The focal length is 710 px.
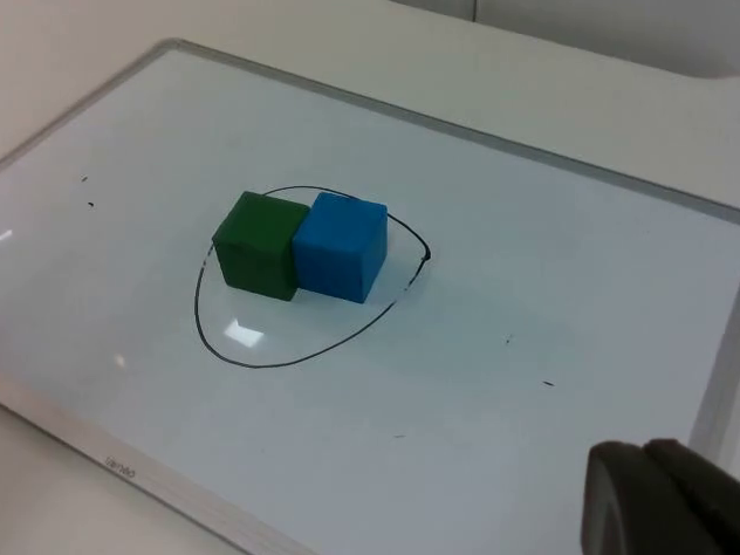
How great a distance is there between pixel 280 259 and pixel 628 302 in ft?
0.78

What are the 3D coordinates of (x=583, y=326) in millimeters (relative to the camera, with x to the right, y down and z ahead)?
(142, 32, 475)

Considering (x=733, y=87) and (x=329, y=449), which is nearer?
(x=329, y=449)

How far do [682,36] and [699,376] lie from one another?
1.284 ft

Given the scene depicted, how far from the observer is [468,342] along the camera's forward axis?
468 millimetres

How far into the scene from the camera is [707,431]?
42.2cm

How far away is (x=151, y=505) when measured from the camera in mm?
402

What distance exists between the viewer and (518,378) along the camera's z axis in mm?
448

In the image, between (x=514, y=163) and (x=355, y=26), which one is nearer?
(x=514, y=163)

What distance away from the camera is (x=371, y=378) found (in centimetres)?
45.1

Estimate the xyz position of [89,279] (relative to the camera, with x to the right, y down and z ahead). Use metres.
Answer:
(-0.201, 0.001, 0.515)

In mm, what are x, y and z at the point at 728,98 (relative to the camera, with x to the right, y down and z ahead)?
(322, -160, 652)

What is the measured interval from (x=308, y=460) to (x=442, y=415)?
0.278 ft

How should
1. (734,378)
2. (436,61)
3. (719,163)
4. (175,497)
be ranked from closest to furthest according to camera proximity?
1. (175,497)
2. (734,378)
3. (719,163)
4. (436,61)

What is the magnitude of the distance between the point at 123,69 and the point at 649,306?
0.53 m

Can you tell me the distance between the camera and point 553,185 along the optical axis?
1.872 feet

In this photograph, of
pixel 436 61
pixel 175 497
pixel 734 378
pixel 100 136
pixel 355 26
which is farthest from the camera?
pixel 355 26

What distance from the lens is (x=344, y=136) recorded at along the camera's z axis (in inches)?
24.50

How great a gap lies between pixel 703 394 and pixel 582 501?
110mm

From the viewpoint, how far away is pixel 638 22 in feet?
2.31

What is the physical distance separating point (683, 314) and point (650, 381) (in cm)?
6.3

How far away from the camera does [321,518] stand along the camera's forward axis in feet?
1.28
